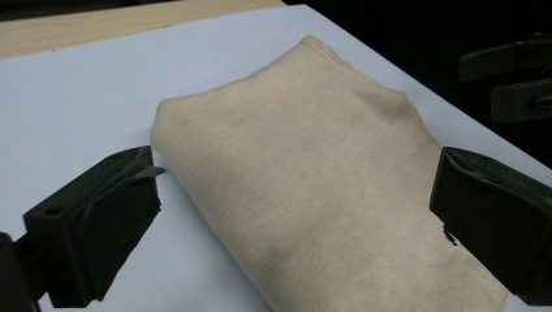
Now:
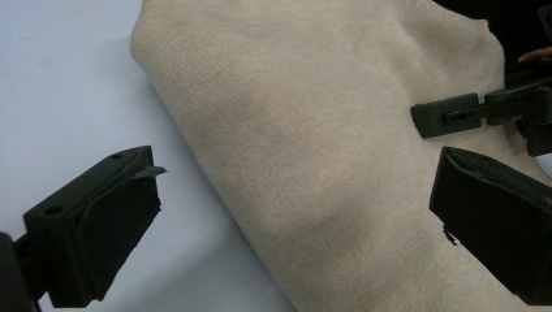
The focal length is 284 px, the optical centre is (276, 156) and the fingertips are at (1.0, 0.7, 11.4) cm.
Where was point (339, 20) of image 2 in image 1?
[301, 93]
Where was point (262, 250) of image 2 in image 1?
[251, 276]
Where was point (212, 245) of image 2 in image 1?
[213, 277]
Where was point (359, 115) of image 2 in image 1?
[313, 170]
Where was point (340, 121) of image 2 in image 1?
[297, 178]
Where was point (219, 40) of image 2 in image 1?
[210, 132]
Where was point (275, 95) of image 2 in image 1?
[250, 165]
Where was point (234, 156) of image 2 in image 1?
[226, 211]
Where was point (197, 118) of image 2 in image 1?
[199, 187]
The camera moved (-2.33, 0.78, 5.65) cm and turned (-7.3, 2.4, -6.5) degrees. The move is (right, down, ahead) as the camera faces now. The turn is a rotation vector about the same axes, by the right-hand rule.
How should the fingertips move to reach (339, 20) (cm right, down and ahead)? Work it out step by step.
Same point in image 1: (301, 93)
Lens distortion: small
With the camera's turn undone = (301, 93) rotated by (7.3, -2.4, 6.5) degrees = (299, 57)
Disparity in x = 299 - 339 = -40 px
Pixels from centre = 299 - 276 = 23 px
Depth = (focal length × move right - pixels from centre × move ahead) / disparity = (284 × (-2.33) - 23 × 5.65) / (-40) = (-661.72 - 129.95) / (-40) = -791.67 / (-40) = 19.8 cm
Right of the camera = (x - centre x) × depth / focal length = (339 - 276) × 19.8 / 284 = 4.4 cm
Down from the camera = (y - centre y) × depth / focal length = (20 - 156) × 19.8 / 284 = -9.5 cm
From the fingertips = (right, down, depth) - fingertips = (4.4, -9.5, 19.8) - (1.0, 0.7, 11.4) = (3.4, -10.2, 8.4) cm
Between the fingers? no
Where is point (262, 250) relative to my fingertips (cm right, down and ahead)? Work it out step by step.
Same point in image 1: (251, 276)
Lens distortion: small
With the camera's turn undone = (251, 276) rotated by (7.3, -2.4, 6.5) degrees = (229, 232)
Disparity in x = 229 - 262 = -33 px
Pixels from centre = 229 - 276 = -47 px
Depth = (focal length × move right - pixels from centre × move ahead) / disparity = (284 × (-2.33) - (-47) × 5.65) / (-33) = (-661.72 - (-265.55)) / (-33) = -396.17 / (-33) = 12.0 cm
Right of the camera = (x - centre x) × depth / focal length = (262 - 276) × 12.0 / 284 = -0.6 cm
Down from the camera = (y - centre y) × depth / focal length = (250 - 156) × 12.0 / 284 = 4.0 cm
From the fingertips = (right, down, depth) - fingertips = (-0.6, 4.0, 12.0) - (1.0, 0.7, 11.4) = (-1.6, 3.3, 0.6) cm
Between the fingers? no
